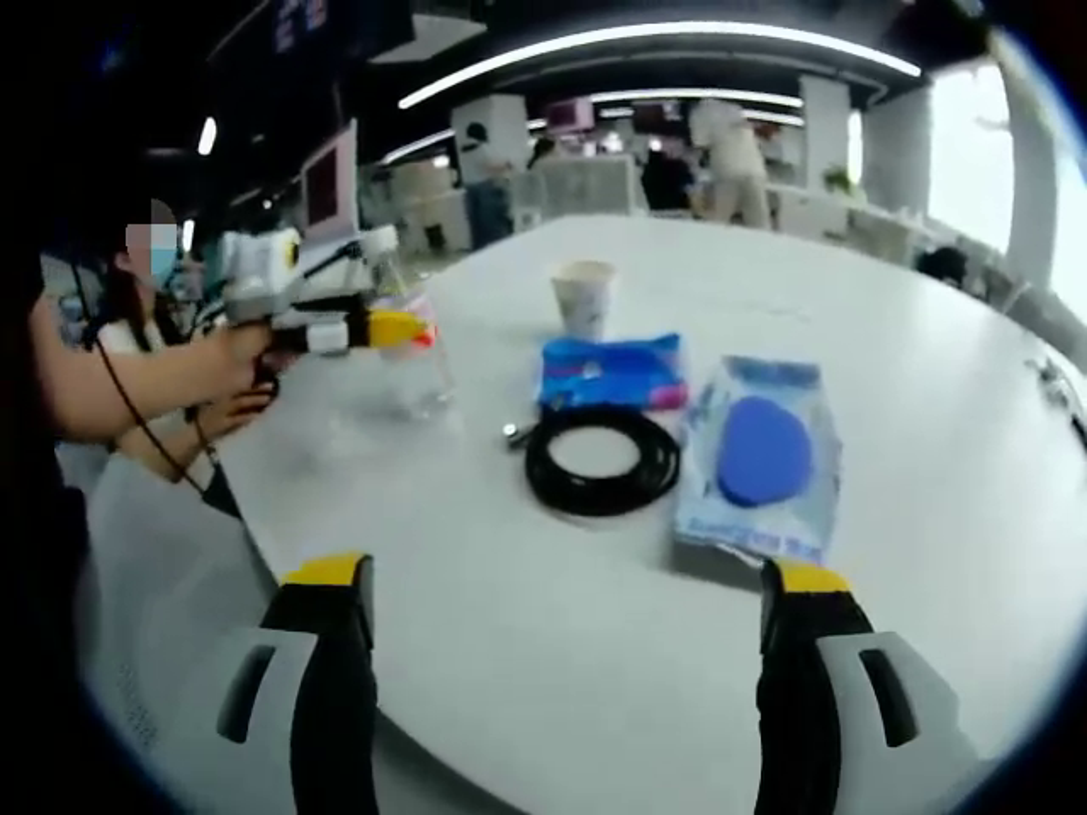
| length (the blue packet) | 5.1 inches |
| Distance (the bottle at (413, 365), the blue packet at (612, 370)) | 7.1 inches |
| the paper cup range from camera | 13.9 inches |
